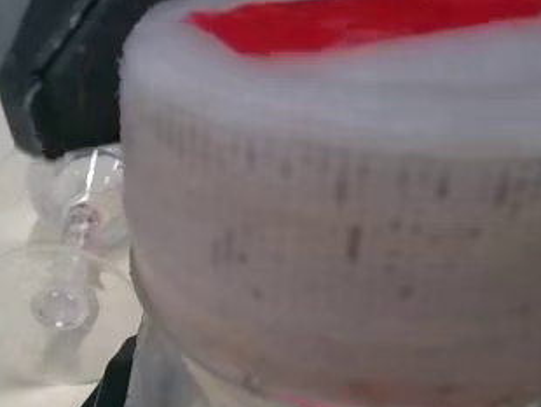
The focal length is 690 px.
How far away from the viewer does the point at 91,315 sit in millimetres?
307

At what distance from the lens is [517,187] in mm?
65

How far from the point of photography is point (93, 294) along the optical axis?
12.52 inches

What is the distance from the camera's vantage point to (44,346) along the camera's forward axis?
293 millimetres

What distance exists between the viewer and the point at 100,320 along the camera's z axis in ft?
1.00

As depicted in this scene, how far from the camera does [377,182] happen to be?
0.06 m

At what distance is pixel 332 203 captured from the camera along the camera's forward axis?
0.07 meters
